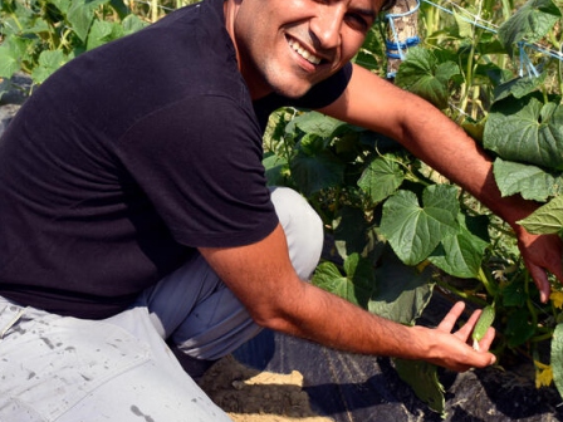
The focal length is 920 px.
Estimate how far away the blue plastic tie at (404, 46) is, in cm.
274.4
